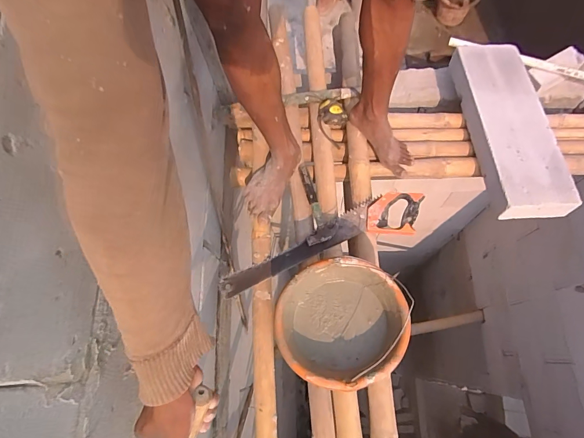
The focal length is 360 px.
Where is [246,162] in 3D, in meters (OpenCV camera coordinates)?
(-0.125, -0.160, 1.063)

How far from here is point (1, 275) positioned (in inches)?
13.09

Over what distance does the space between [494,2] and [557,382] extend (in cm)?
178.7

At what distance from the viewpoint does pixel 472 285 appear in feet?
7.08

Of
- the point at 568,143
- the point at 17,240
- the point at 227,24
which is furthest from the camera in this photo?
the point at 568,143

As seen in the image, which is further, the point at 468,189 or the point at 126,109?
the point at 468,189

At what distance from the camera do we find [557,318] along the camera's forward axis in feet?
4.55

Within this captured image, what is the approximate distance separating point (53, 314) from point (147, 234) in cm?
16.1

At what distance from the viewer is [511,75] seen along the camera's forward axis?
41.96 inches

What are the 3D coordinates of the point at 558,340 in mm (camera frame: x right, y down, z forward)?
(1128, 513, 1378)

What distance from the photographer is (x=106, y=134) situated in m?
0.27

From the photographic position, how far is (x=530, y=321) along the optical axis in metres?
1.55

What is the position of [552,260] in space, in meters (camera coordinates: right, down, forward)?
(1.131, 0.182, 1.437)

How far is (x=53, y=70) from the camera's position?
252 mm

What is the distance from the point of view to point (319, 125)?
1.01 metres

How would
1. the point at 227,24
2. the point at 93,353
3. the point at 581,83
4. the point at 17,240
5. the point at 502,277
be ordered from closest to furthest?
1. the point at 17,240
2. the point at 93,353
3. the point at 227,24
4. the point at 581,83
5. the point at 502,277

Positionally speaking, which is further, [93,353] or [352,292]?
[352,292]

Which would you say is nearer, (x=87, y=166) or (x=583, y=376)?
(x=87, y=166)

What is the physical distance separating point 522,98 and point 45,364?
1.26m

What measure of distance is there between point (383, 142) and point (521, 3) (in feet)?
3.85

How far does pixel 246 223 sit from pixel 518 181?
907 mm

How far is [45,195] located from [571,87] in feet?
5.04

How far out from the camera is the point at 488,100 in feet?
3.36
